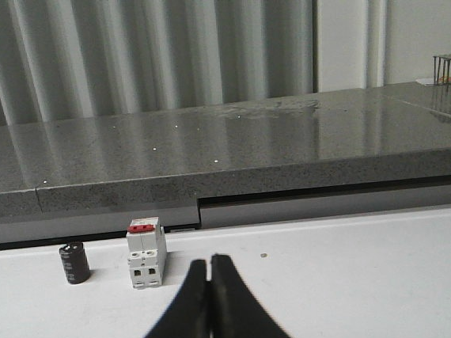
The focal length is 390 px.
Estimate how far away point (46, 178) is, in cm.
60.1
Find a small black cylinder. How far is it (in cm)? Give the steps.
Pixel: (73, 256)
Opposite edges: (70, 243), (80, 282)
Size in pixels = sqrt((80 - 70)^2 + (282 - 243)^2) = 40 px
Actual size: about 5.1 cm
Distance = focal length * actual size / size in pixels = 390 * 5.1 / 40 = 49.7 cm
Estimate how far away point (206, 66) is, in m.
1.020
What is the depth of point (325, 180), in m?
0.552
